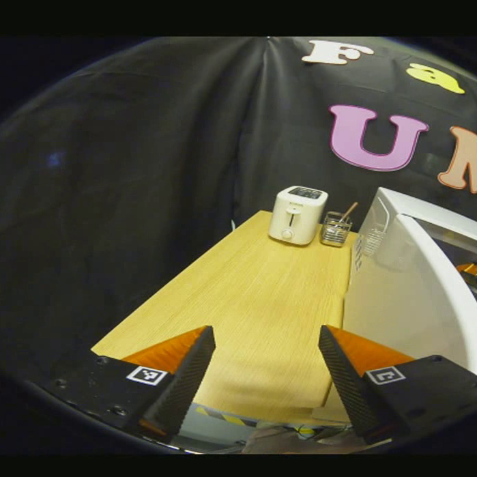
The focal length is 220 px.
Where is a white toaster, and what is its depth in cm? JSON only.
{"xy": [299, 202], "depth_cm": 51.4}
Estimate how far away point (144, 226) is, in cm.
47.3
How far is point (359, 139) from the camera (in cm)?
56.7
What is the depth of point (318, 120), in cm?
58.8
